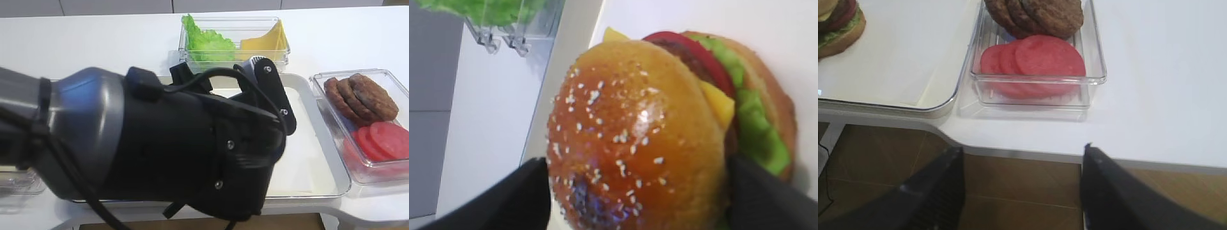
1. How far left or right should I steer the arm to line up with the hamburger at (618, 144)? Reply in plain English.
Seen from the wrist camera, the hamburger at (618, 144) is offset from the fingertips by 0.005 m left.
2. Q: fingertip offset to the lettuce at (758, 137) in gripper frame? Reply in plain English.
Using the gripper's own axes, the move from the fingertips to the lettuce at (758, 137) is 0.048 m right, 0.013 m up and 0.018 m forward.
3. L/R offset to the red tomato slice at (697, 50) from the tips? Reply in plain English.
Measured sideways from the fingers, the position of the red tomato slice at (697, 50) is 0.025 m right.
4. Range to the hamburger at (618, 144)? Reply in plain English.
The distance between the camera and the hamburger at (618, 144) comes out to 0.098 m.
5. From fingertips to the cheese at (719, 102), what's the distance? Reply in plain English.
The cheese at (719, 102) lies roughly 0.043 m from the fingertips.
